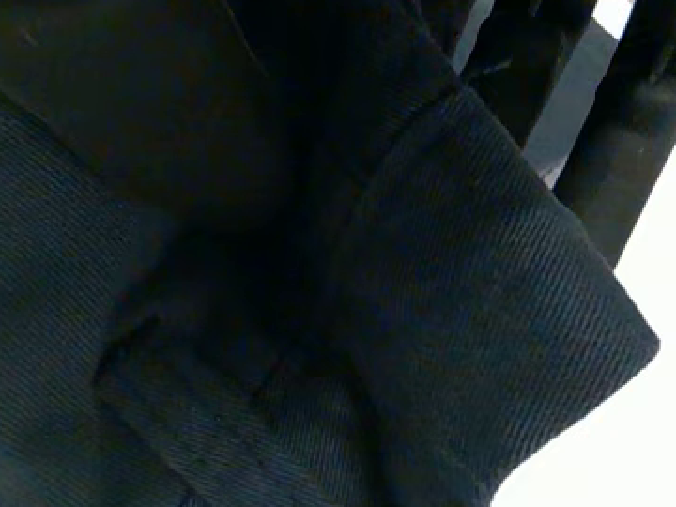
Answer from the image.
The spot at pixel (665, 466) sits 23.3 centimetres from the camera.
Measured from the camera, the closer of the spot at pixel (622, 273) and the spot at pixel (675, 177) is the spot at pixel (622, 273).
The depth of the spot at pixel (665, 470) is 23.3 centimetres.
The z-distance from the camera to the spot at pixel (646, 308) is 28.9 centimetres.
Relative to the camera, the spot at pixel (663, 359) sits at a depth of 27.3 centimetres.
The segment joining the spot at pixel (675, 177) and the spot at pixel (622, 273) has a length of 13.6 centimetres.
